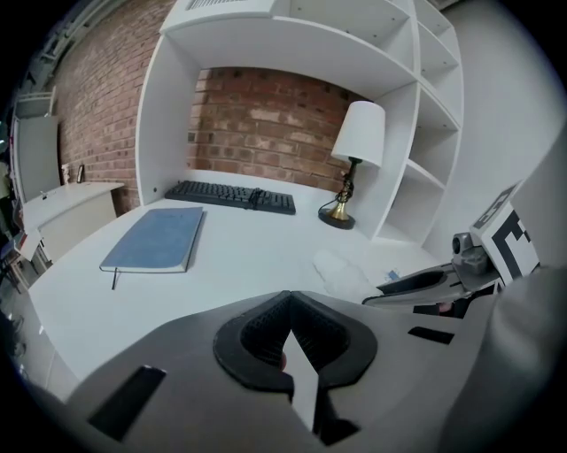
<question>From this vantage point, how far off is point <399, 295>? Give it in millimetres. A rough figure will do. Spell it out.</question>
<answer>Ninety-four millimetres</answer>
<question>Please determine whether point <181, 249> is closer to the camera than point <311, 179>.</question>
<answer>Yep</answer>
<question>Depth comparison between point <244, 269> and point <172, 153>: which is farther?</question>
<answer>Point <172, 153></answer>
